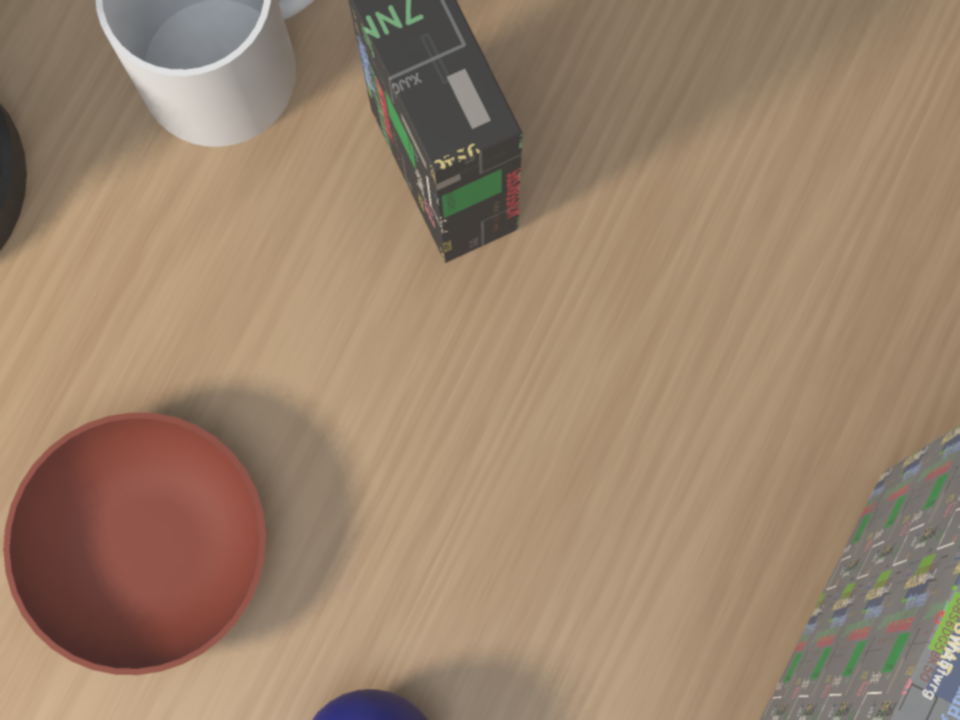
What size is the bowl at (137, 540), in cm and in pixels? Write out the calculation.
Physical span ≈ 12.5 cm
Edges: (40, 638), (228, 450)
Span in the image = √((228 - 40)² + (638 - 450)²) = 266 px
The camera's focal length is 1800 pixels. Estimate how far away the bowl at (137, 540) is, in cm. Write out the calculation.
Distance = focal length × physical span / span in the image = 1800 × 12.5 / 266 = 84.6 cm
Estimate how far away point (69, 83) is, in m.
0.95
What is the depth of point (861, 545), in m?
0.85
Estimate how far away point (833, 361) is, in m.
0.92
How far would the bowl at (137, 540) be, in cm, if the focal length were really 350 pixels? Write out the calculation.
Distance = focal length × physical span / span in the image = 350 × 12.5 / 266 = 16.4 cm
